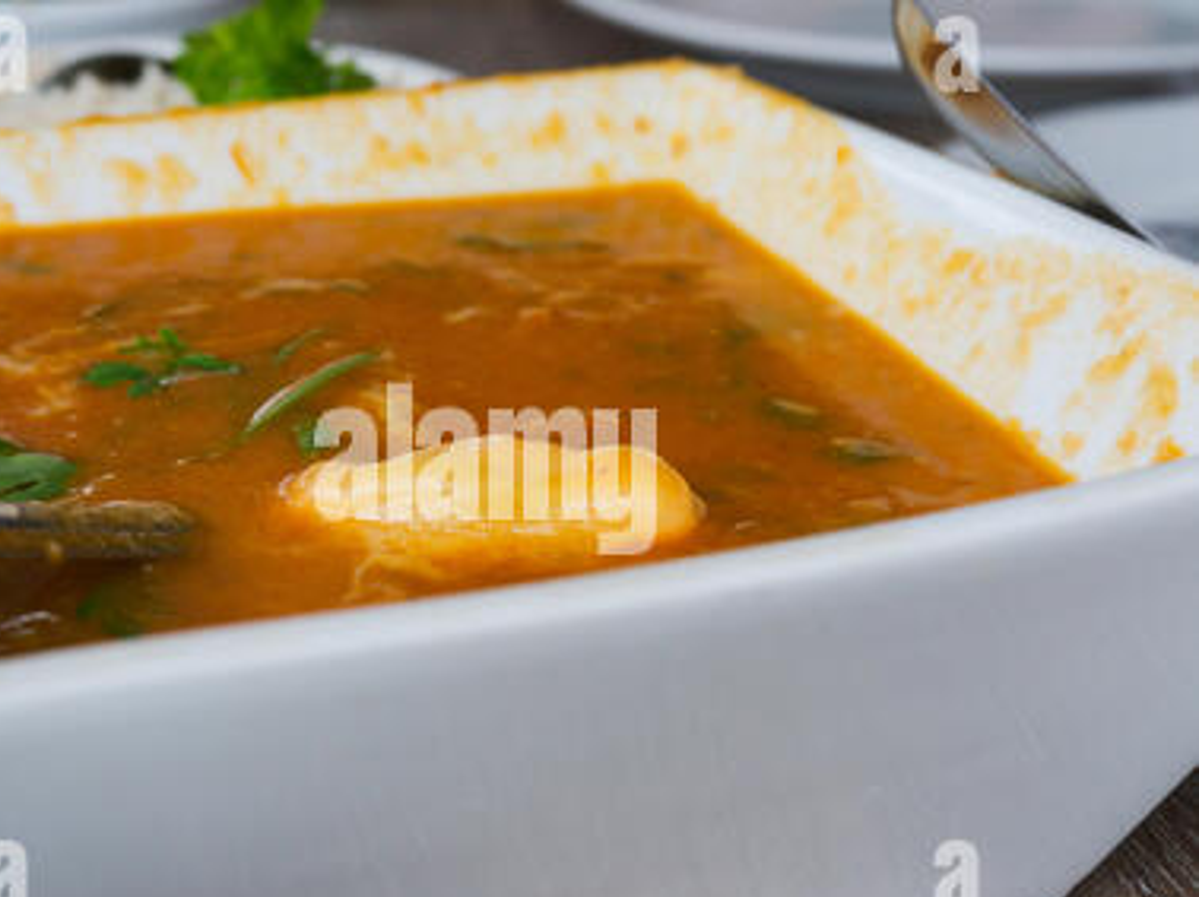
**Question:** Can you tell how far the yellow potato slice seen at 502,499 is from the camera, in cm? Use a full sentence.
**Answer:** The camera is separated from the yellow potato slice seen at 502,499 by 35.3 cm.

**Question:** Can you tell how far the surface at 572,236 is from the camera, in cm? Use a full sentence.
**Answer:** The camera is separated from the surface at 572,236 by 49.1 cm.

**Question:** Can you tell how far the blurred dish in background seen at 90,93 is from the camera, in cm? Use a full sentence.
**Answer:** The camera is separated from the blurred dish in background seen at 90,93 by 64.7 cm.

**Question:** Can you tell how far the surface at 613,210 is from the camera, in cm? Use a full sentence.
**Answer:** The camera is separated from the surface at 613,210 by 50.4 cm.

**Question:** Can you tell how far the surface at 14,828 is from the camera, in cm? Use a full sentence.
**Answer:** The camera is separated from the surface at 14,828 by 28.8 cm.

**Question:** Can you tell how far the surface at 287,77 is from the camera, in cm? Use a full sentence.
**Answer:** The camera is separated from the surface at 287,77 by 64.1 cm.

